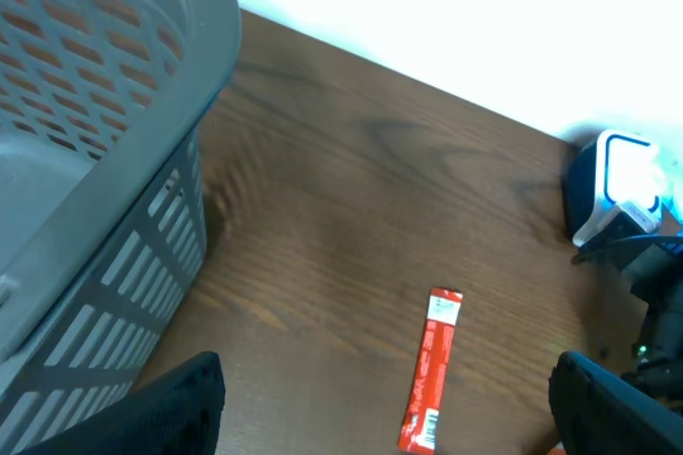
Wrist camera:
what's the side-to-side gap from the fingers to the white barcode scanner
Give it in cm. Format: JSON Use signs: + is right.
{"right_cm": 25.4}
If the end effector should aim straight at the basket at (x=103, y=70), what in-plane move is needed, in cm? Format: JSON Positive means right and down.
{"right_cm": -17.3, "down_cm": -5.0}
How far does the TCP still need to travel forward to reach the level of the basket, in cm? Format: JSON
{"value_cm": 19.3}
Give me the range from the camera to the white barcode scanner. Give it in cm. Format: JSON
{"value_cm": 45.5}
